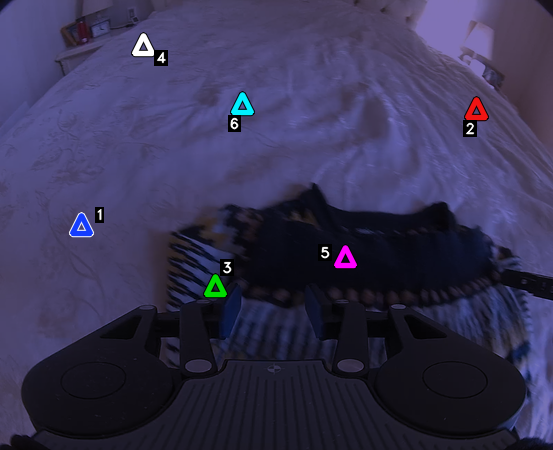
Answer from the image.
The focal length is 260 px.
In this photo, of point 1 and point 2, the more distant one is point 2.
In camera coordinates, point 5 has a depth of 23.7 centimetres.
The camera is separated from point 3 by 20.7 centimetres.
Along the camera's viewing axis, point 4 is 51.1 centimetres out.
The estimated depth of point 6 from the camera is 36.3 centimetres.
